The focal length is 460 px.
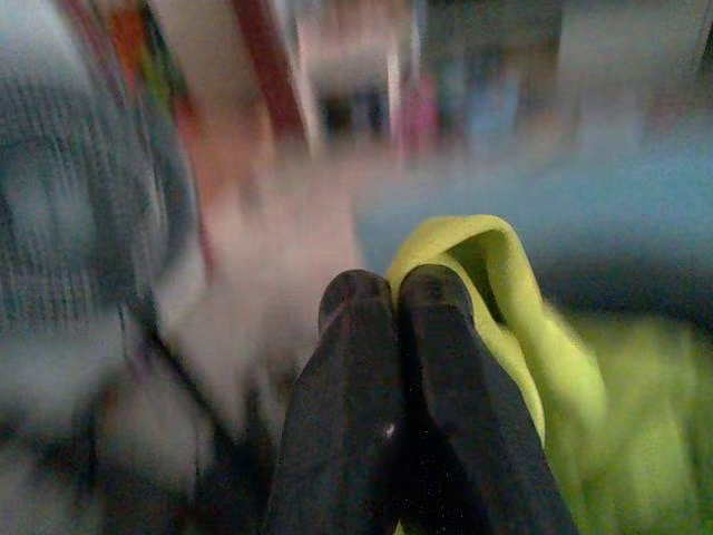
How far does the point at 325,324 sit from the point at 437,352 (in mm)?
24

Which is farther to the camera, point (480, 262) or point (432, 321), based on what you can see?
point (480, 262)

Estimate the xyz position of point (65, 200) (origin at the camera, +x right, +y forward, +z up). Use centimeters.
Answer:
(-30.9, 46.2, 7.0)

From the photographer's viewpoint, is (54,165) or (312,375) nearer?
(312,375)

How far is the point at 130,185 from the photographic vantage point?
1.615 feet

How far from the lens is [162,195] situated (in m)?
0.498

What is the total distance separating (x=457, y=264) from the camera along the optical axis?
10.1 cm

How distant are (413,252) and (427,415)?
4.4 cm

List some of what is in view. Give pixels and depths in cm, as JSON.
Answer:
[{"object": "green cloth", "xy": [490, 268], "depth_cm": 10.4}]

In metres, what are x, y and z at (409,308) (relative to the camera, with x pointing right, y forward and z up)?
(0.008, 0.079, -0.007)

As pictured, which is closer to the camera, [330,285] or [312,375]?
[312,375]

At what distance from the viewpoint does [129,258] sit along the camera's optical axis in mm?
514

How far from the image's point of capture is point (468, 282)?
0.330 feet

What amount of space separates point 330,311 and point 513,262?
4.5cm

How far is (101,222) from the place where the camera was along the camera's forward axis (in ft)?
1.610

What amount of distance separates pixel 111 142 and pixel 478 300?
1.608 ft

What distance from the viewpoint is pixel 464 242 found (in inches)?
4.06

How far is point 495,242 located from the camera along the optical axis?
0.331 ft
